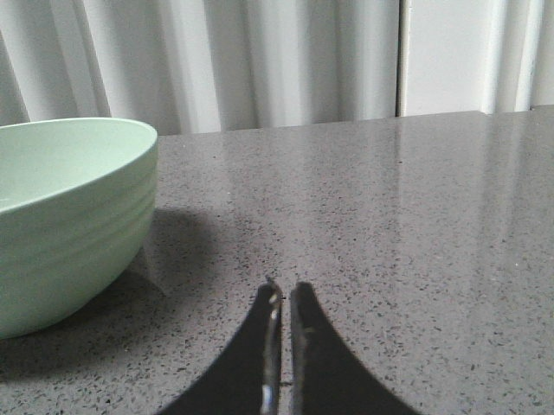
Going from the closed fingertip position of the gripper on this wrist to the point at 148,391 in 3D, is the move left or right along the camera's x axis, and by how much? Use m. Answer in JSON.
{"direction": "left", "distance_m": 0.064}

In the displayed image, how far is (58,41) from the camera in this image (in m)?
0.63

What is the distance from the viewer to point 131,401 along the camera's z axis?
0.20 meters

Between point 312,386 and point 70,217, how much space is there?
0.17m

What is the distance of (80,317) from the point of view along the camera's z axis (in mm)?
261

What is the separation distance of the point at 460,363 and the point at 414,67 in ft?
1.64

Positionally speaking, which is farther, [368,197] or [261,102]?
[261,102]

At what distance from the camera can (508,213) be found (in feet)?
1.11

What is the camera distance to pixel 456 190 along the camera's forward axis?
0.39m

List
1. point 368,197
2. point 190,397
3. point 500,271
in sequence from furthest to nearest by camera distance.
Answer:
point 368,197
point 500,271
point 190,397

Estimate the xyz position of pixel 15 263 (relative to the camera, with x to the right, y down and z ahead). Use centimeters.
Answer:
(-11.7, 2.9, 18.8)

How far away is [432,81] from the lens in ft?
2.04

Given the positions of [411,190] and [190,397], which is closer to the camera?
[190,397]

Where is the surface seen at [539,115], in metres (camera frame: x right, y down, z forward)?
(0.359, -0.115, 0.592)

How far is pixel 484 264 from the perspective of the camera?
0.918 ft

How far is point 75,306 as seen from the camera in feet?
0.79

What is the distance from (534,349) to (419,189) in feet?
0.66

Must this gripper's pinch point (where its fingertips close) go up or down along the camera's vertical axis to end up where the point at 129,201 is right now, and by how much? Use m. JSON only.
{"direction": "up", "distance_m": 0.030}

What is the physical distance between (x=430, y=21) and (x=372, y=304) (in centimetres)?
48.0

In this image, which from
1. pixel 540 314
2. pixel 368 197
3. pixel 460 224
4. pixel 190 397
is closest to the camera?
pixel 190 397

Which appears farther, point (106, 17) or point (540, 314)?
point (106, 17)

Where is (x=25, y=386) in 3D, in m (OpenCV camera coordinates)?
(-0.128, 0.094, 0.214)

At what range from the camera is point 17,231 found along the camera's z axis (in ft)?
0.60

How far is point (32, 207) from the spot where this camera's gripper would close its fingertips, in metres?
0.13

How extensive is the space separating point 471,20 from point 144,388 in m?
0.60

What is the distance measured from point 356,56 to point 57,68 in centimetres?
44.9

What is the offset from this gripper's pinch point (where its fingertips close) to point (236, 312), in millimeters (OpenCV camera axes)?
(-27, 37, 137)
